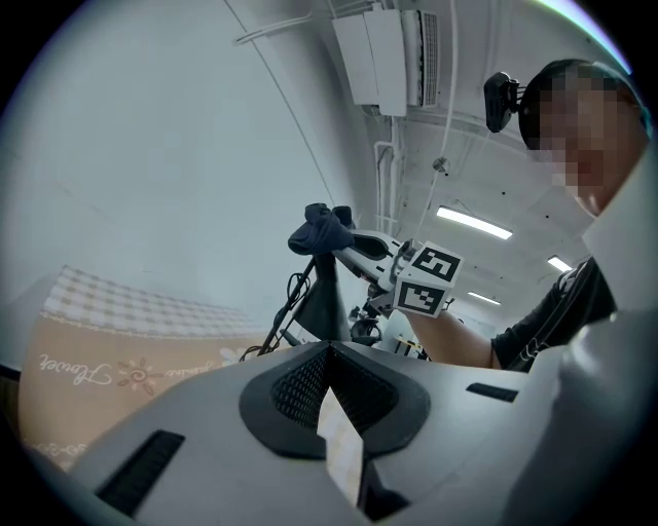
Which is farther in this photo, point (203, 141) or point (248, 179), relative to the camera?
point (248, 179)

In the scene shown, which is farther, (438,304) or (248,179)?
(248,179)

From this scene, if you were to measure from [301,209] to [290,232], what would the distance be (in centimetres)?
25.0

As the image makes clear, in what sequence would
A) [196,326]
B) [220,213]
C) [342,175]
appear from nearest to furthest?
[196,326] < [220,213] < [342,175]

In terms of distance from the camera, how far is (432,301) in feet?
0.549

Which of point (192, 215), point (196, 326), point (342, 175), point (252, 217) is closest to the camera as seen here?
point (196, 326)

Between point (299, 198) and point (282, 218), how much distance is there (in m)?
0.262

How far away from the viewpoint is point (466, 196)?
2133 mm

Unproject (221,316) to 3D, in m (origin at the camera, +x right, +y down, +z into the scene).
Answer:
(-0.584, 0.292, 0.730)

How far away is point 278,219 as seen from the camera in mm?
1168

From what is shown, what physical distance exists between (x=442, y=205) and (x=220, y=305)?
2.768 metres

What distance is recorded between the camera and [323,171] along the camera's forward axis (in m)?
1.457

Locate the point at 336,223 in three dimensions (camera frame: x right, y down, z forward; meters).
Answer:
(0.012, -0.059, 0.222)

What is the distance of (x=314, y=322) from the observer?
0.860 ft

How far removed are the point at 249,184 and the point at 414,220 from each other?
399.2 centimetres

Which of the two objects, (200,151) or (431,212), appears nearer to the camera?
(200,151)

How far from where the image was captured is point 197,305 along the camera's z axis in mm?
674

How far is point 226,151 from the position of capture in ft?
2.116

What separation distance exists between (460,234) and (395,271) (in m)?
4.333

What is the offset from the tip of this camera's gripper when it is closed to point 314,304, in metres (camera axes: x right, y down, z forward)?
(-0.034, 0.021, 0.166)

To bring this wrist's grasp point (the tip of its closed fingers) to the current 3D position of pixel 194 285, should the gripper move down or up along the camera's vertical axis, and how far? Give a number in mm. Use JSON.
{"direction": "down", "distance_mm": 66}

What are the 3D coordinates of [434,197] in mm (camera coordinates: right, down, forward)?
(2020, -1263, 2493)

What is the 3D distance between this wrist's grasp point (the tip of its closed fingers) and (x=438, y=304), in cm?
13.8

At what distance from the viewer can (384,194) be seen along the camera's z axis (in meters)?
2.166

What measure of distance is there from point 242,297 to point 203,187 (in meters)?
0.767

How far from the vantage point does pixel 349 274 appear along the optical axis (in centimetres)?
343.4

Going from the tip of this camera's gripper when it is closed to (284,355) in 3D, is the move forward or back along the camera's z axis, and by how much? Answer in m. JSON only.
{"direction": "back", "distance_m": 0.027}
